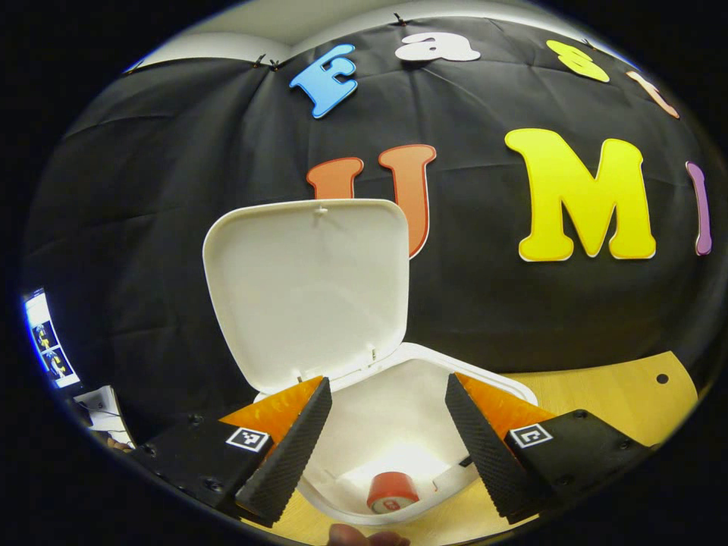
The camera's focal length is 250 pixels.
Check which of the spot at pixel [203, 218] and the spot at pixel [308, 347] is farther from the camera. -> the spot at pixel [203, 218]
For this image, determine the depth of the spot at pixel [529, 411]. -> 2.9 inches
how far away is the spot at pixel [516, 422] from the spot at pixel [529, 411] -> 0.5 inches
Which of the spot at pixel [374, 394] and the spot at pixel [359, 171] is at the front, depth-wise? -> the spot at pixel [374, 394]
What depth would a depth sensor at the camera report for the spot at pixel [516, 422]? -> 2.7 inches
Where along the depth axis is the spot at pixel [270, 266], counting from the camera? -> 6.3 inches
